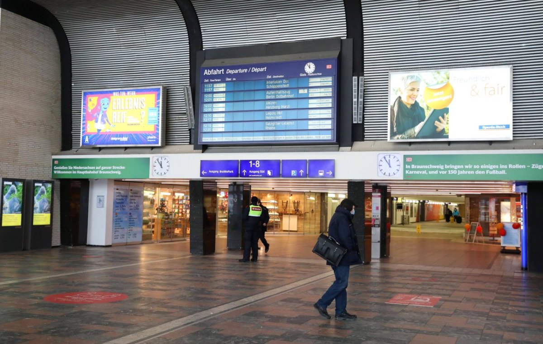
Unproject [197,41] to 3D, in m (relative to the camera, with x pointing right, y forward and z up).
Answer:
(-2.17, 15.66, 3.81)

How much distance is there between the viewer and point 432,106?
13391 millimetres

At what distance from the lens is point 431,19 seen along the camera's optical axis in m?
13.4

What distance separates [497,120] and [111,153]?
36.2 ft

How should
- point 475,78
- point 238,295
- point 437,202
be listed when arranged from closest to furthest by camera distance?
point 238,295, point 475,78, point 437,202

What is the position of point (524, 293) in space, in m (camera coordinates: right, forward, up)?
(4.67, 9.88, -2.24)

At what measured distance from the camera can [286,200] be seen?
88.7ft

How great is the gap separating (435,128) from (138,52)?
9046 millimetres

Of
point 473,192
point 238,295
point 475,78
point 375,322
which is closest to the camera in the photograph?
point 375,322

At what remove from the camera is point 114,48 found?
1658cm

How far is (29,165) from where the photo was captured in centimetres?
1658

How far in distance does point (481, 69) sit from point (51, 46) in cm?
1294

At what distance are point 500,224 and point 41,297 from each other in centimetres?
1593

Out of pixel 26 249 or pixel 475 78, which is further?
pixel 26 249

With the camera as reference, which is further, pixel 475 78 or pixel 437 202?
pixel 437 202

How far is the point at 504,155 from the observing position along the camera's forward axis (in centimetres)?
1255

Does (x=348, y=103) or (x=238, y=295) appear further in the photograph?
(x=348, y=103)

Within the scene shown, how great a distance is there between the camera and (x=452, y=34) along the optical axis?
43.8 feet

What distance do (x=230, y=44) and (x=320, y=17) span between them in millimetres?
2782

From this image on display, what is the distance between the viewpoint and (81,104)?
17188 mm

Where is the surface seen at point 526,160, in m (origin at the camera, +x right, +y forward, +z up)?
(5.88, 12.36, 0.26)

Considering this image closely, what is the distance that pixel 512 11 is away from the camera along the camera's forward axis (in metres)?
12.7

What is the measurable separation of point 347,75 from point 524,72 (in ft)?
14.1
